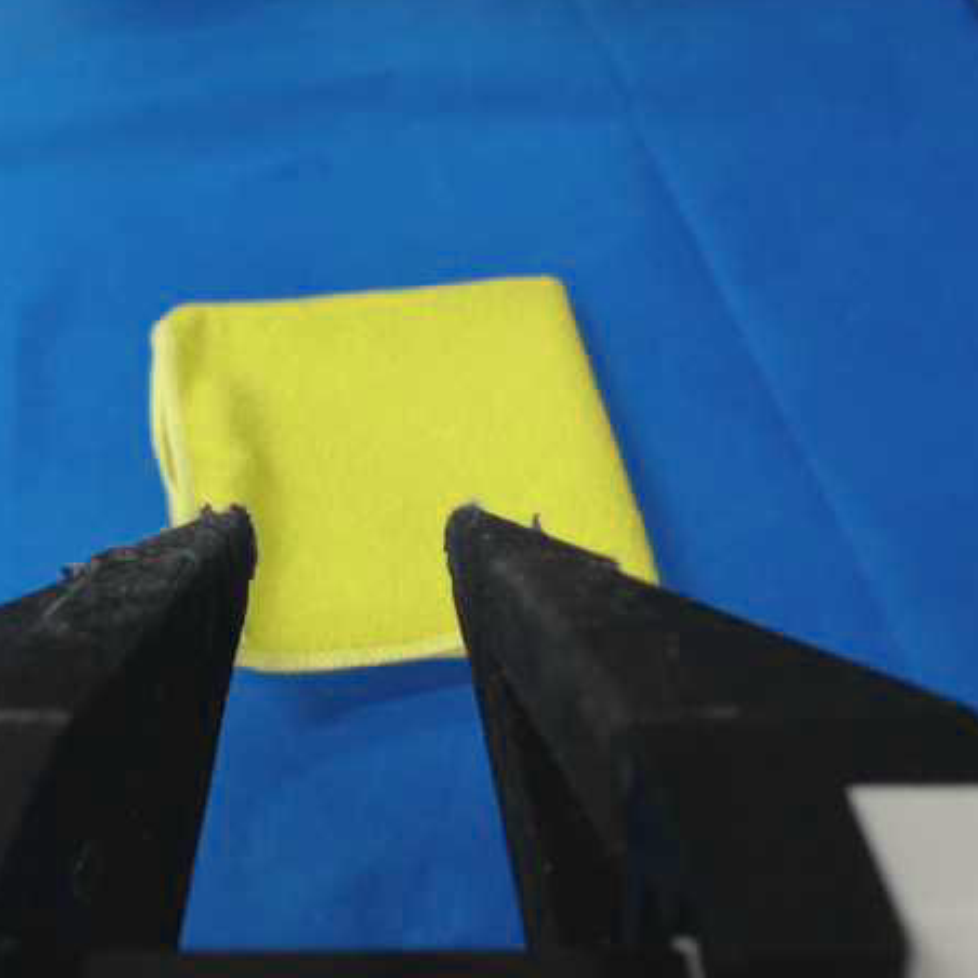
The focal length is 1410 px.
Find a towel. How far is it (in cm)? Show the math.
Position in the image: (351, 416)
Edges: (168, 496), (615, 447)
Size in the image = √((615 − 168)² + (496 − 447)²) = 450 px
True size ≈ 14.5 cm
Distance from the camera = focal length × true size / size in the image = 1410 × 14.5 / 450 = 45.4 cm
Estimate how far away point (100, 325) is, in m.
0.522
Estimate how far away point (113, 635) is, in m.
0.106
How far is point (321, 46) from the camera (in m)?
0.644
